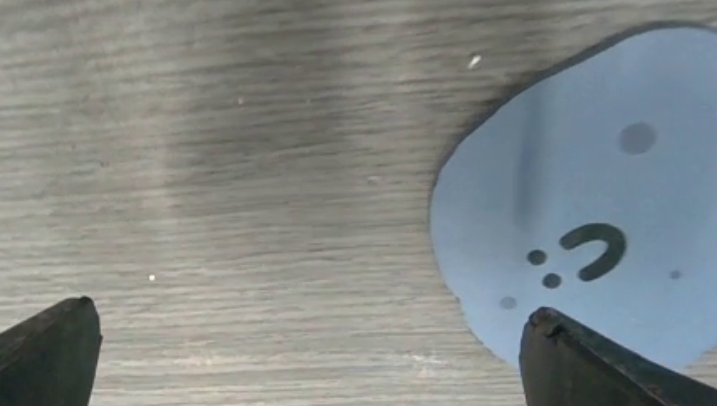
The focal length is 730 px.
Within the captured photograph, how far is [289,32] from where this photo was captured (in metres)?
0.146

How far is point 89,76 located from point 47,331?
0.192 ft

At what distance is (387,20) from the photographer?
0.144m

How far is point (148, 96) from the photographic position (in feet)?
0.508

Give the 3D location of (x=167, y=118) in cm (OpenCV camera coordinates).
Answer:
(-4.2, -1.8, 15.7)

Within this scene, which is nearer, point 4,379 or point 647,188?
point 4,379

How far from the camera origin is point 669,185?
157 millimetres

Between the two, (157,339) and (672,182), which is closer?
(672,182)

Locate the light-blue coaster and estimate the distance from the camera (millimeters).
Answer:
(643, 208), 160 millimeters

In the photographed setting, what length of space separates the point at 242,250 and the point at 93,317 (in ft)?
0.129

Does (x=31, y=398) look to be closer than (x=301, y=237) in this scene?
Yes

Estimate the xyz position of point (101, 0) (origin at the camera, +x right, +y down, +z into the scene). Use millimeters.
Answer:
(-52, -41, 145)

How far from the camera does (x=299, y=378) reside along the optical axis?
19.2cm

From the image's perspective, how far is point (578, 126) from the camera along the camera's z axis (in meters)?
0.152

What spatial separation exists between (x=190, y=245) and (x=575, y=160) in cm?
9.0

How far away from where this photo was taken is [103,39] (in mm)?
149

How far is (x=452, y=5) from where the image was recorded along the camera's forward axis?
14.1 centimetres
